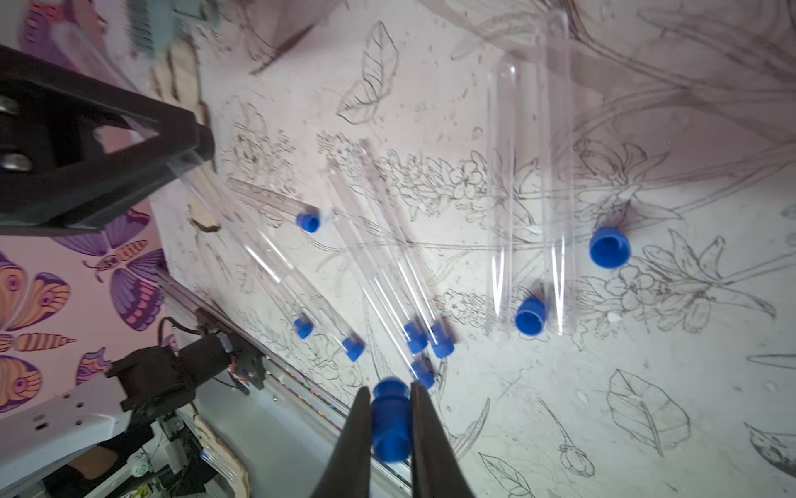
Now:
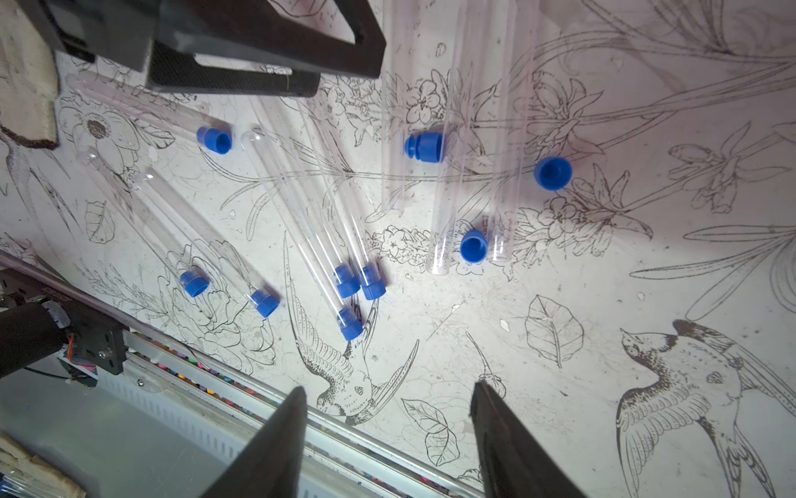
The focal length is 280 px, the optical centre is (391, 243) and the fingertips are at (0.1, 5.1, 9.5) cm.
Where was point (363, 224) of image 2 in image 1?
[426, 287]
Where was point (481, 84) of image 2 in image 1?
[521, 159]
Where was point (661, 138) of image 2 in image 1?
[766, 198]
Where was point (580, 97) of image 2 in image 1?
[639, 161]
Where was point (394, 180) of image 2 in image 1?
[448, 249]
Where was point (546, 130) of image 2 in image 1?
[602, 197]
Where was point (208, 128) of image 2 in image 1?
[303, 214]
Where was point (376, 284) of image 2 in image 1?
[444, 342]
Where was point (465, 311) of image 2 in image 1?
[535, 376]
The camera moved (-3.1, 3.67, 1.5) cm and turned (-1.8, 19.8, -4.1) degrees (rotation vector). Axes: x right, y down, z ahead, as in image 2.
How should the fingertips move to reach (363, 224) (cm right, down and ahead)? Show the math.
In image 1: (426, 287)
Lens distortion: small, but non-square pixels can throw off triangulation
Depth ~ 19.9 cm
Right of the camera = (x - centre x) * depth / focal length = (363 - 391) * 19.9 / 280 = -2.0 cm
Down from the camera = (y - centre y) * depth / focal length = (224 - 243) * 19.9 / 280 = -1.4 cm
From the fingertips = (right, down, depth) - fingertips = (-2.0, -1.4, 19.9) - (0.1, 5.1, 9.5) = (-2.1, -6.5, 10.4) cm
Would the fingertips close on that exact spot? no
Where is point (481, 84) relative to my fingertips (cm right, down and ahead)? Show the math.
In image 1: (521, 159)
Lens distortion: small
With the camera's turn undone = (521, 159) rotated by (1.8, -19.8, 4.1) degrees = (422, 163)
Shift in y = 163 - 84 = 79 px
Pixels from centre = 163 - 243 = -80 px
Depth = (focal length * move down - pixels from centre * move ahead) / shift = (280 * 3.67 - (-80) * 1.5) / 79 = (1027.6 - (-120)) / 79 = 1147.6 / 79 = 14.5 cm
Right of the camera ~ 4.7 cm
Down from the camera ~ -7.6 cm
From the fingertips = (right, down, depth) - fingertips = (4.7, -7.6, 14.5) - (0.1, 5.1, 9.5) = (4.6, -12.7, 5.0) cm
Would the fingertips close on that exact spot? no
